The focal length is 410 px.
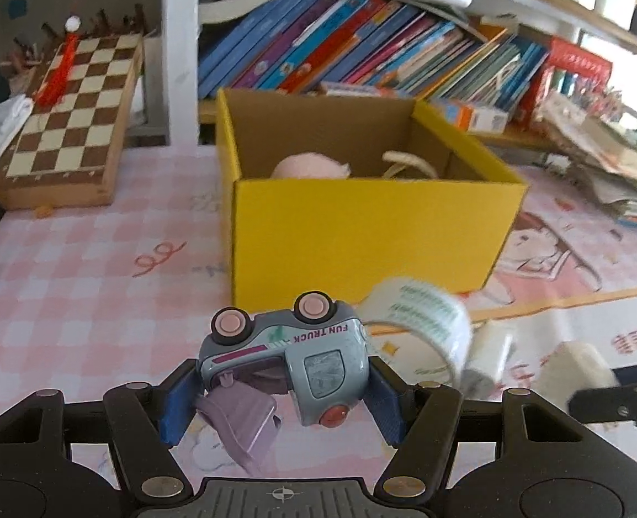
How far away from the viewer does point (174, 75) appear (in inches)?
18.82

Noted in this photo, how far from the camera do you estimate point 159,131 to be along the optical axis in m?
0.591

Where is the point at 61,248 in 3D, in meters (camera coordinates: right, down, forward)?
(-0.248, -0.011, 0.344)

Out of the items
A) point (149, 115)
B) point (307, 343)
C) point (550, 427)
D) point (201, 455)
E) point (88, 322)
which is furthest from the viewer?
point (149, 115)

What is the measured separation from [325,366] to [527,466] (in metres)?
0.072

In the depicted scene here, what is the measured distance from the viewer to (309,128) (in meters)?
0.449

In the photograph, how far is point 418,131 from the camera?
0.462 metres

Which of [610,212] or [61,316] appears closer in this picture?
[61,316]

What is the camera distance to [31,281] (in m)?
0.304

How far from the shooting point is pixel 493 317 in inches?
13.91

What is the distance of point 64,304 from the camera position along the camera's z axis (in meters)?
0.292

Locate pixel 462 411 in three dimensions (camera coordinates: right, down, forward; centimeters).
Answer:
(3.6, 3.7, 9.1)

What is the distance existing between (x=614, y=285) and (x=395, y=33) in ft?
1.601

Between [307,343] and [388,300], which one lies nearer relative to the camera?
[307,343]

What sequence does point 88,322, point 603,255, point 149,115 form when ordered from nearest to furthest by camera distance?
1. point 88,322
2. point 603,255
3. point 149,115

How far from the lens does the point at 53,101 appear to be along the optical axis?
40.3 cm

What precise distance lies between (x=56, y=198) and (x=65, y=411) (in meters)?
0.386

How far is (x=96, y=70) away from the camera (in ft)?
1.434

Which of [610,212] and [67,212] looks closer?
[67,212]

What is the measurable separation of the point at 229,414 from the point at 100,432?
0.042m

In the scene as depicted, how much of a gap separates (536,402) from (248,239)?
21.6 cm

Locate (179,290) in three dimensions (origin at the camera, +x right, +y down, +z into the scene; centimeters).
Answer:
(-11.4, 2.6, 32.6)

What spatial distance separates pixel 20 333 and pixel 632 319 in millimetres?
619
